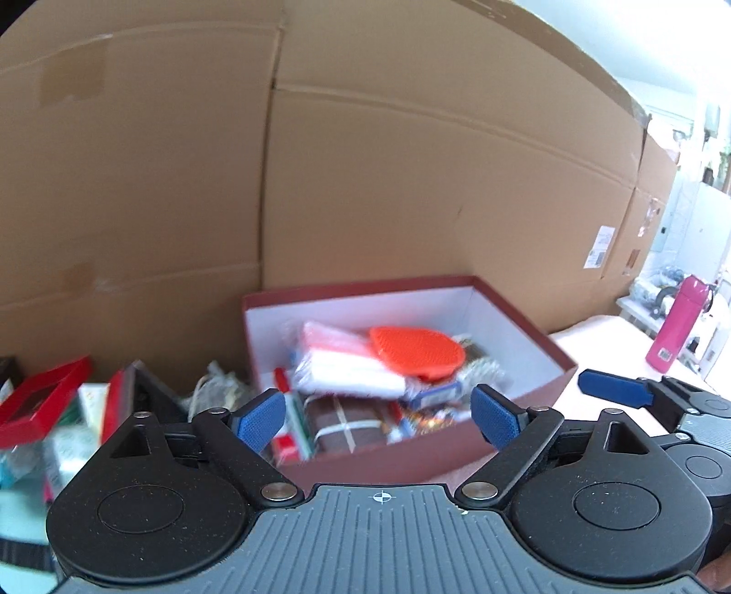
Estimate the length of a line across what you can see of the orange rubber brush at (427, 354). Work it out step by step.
Physical size ≈ 10.1 cm
Edge pixels: (369, 342), (464, 363)
Apparent size = √((464 − 369)² + (363 − 342)²) = 97 px
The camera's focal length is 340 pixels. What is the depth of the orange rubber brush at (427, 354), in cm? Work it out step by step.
Distance from the camera = focal length × physical size / apparent size = 340 × 10.1 / 97 = 35.4 cm
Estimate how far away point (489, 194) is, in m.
0.357
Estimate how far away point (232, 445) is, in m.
0.075
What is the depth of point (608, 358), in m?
0.490
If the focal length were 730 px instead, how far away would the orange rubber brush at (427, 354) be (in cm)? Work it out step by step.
Distance from the camera = focal length × physical size / apparent size = 730 × 10.1 / 97 = 76.0 cm
